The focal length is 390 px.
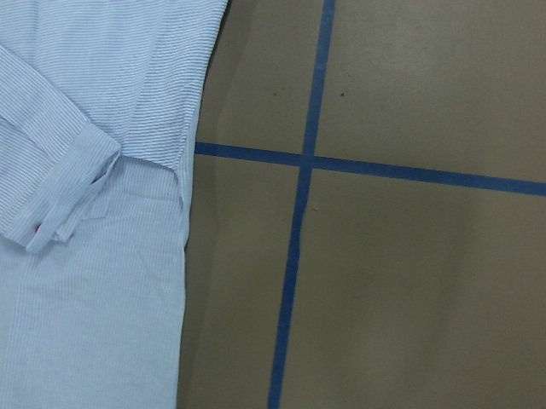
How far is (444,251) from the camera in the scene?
301 millimetres

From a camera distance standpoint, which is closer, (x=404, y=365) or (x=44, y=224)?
(x=404, y=365)

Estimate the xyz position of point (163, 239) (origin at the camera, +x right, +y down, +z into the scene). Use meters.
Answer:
(-0.091, 0.030, 0.325)

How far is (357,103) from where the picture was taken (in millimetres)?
316

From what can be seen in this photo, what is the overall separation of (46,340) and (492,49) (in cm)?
43.1

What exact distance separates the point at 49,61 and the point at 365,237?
0.31 meters

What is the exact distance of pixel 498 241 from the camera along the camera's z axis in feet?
0.98

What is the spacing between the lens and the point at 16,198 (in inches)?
13.07

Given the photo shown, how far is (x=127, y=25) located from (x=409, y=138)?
0.26m

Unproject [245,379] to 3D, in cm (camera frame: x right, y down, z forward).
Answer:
(-2.3, 13.9, 31.1)

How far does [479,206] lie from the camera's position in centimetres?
30.1

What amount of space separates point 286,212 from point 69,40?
0.24 meters

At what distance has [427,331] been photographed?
299mm

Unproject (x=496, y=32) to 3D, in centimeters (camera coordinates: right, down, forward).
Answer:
(17.4, -13.4, 30.8)

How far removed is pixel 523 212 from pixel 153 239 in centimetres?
29.0

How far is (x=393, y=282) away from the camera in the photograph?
304mm

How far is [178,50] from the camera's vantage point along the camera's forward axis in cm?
32.6

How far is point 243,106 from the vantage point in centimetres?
32.7

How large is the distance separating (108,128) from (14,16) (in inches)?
5.58

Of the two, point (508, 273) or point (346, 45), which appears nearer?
point (508, 273)

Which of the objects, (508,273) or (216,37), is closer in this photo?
(508,273)
